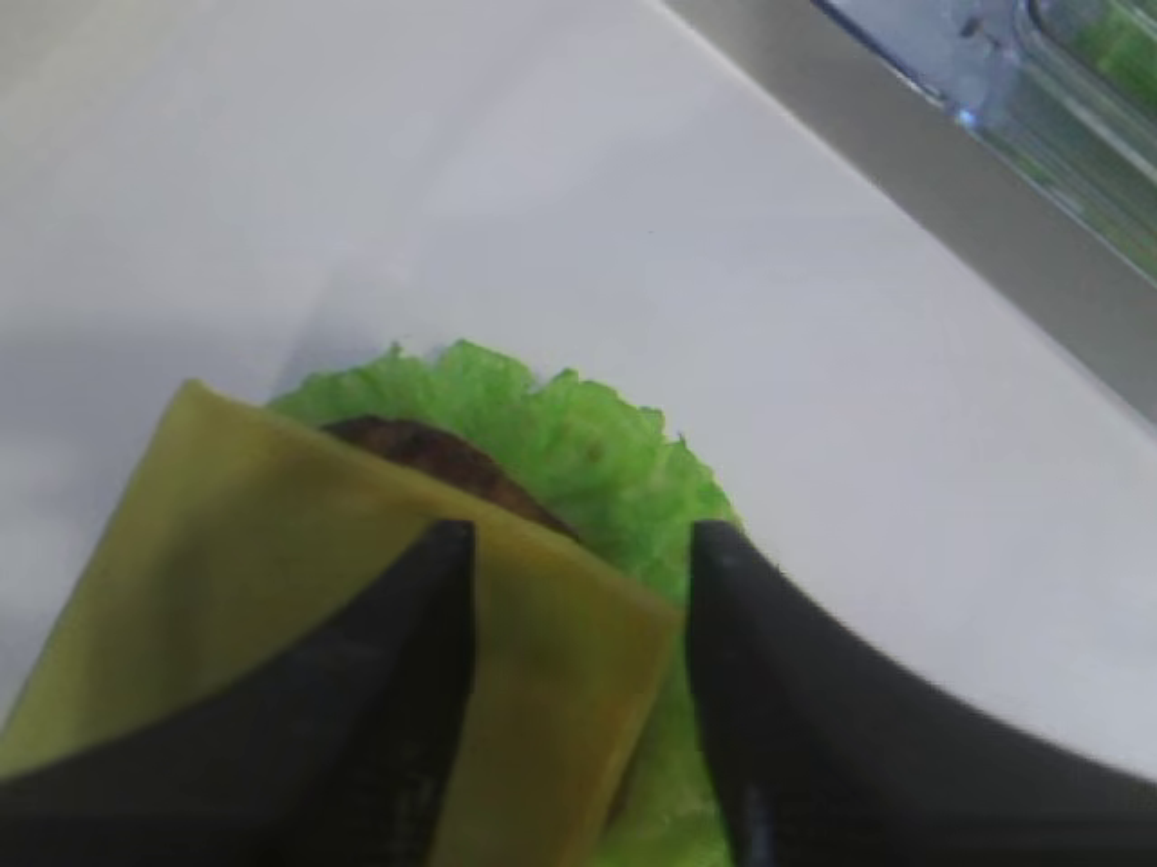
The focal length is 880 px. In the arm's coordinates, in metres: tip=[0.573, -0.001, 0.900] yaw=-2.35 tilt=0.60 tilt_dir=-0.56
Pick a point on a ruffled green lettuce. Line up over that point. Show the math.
Ruffled green lettuce: at (597, 452)
Spot straight below the gripper: (596, 587)
Gap right in the picture ≈ -0.003 m
Gap up in the picture ≈ 0.024 m
Picture right, in the arm's axes = (cos(yaw), sin(yaw)) = (cos(-2.35), sin(-2.35)) = (-0.703, -0.711)
Picture up, in the arm's axes = (-sin(yaw), cos(yaw)) = (0.711, -0.703)
Move = gap right · picture right + gap up · picture up = -0.003 · (-0.703, -0.711) + 0.024 · (0.711, -0.703) = (0.019, -0.015) m
New position = tip + move = (0.573, -0.001) + (0.019, -0.015) = (0.592, -0.016) m
Distance to move = √(0.019² + (-0.015)²) = 0.024 m
Already lined up (within 0.02 m)? 0.024 ≥ 0.02, so no
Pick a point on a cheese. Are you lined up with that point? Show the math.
Cheese: at (326, 595)
Spot straight below the gripper: (596, 587)
Gap right in the picture ≈ -0.043 m
Gap up in the picture ≈ -0.002 m
Picture right, in the arm's axes = (cos(yaw), sin(yaw)) = (cos(-2.35), sin(-2.35)) = (-0.703, -0.711)
Picture up, in the arm's axes = (-sin(yaw), cos(yaw)) = (0.711, -0.703)
Move = gap right · picture right + gap up · picture up = -0.043 · (-0.703, -0.711) + (-0.002) · (0.711, -0.703) = (0.029, 0.032) m
New position = tip + move = (0.573, -0.001) + (0.029, 0.032) = (0.602, 0.031) m
Distance to move = √(0.029² + 0.032²) = 0.043 m
Lined up (within 0.02 m)? 0.043 ≥ 0.02, so no
